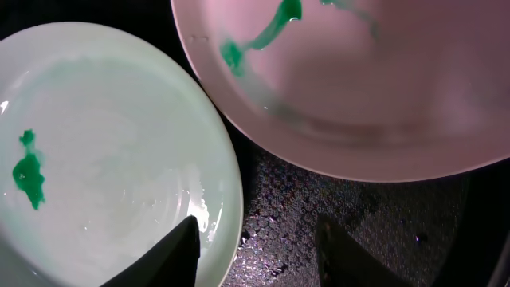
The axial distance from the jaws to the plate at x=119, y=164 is 74 mm.
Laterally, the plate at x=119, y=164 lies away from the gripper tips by 87 mm to the left.
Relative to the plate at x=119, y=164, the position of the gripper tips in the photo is lower.
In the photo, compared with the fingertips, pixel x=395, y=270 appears lower.
